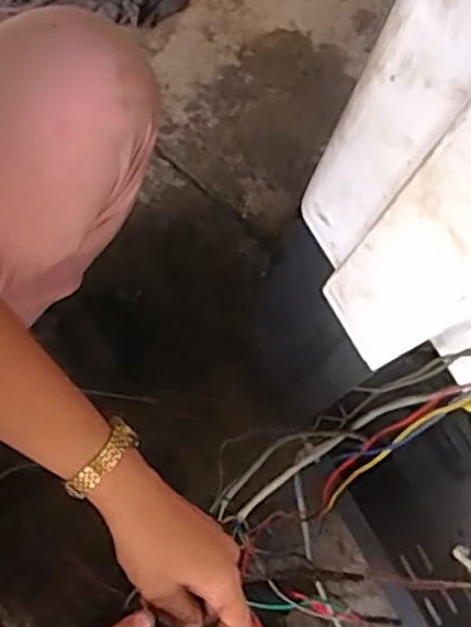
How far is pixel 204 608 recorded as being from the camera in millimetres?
482

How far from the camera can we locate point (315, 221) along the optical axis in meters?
0.472

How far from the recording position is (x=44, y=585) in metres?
0.699

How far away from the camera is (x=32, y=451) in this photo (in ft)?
1.393

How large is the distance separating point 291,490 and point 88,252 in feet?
1.040

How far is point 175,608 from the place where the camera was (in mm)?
466

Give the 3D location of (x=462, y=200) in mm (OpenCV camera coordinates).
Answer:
(92, -47, 299)

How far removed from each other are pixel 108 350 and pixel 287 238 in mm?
253

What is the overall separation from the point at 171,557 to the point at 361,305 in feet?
0.648

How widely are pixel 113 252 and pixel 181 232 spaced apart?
8.8 cm

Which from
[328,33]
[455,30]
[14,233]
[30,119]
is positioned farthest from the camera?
[328,33]

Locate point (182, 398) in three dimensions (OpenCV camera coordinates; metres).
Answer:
(-0.061, 0.094, 0.786)

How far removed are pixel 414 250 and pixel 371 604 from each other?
536 mm

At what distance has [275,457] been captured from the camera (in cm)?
66.7

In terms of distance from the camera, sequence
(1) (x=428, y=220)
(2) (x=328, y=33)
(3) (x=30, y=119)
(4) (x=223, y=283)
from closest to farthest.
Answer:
(1) (x=428, y=220) → (3) (x=30, y=119) → (4) (x=223, y=283) → (2) (x=328, y=33)

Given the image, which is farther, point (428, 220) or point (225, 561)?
point (225, 561)

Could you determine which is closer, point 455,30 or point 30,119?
point 455,30

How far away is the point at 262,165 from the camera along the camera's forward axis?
2.850ft

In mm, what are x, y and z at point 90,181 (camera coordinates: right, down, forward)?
(-87, -79, 409)

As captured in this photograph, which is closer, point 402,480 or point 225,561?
point 225,561

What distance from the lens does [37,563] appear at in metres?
0.705

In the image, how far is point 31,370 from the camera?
0.415 metres
